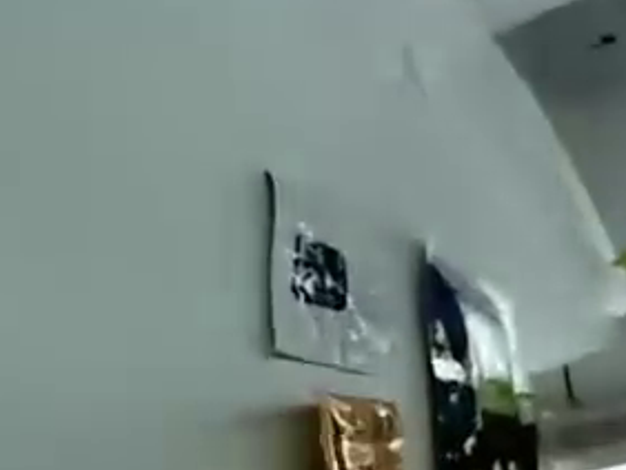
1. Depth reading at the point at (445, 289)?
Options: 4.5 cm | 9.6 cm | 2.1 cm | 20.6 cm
20.6 cm
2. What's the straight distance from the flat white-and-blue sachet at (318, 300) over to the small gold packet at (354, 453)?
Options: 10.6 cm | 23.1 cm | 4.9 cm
4.9 cm
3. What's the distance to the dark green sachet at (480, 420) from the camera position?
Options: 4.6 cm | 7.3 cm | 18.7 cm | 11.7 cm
18.7 cm
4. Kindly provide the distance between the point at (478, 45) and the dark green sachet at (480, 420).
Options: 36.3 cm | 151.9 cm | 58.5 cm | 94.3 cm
58.5 cm
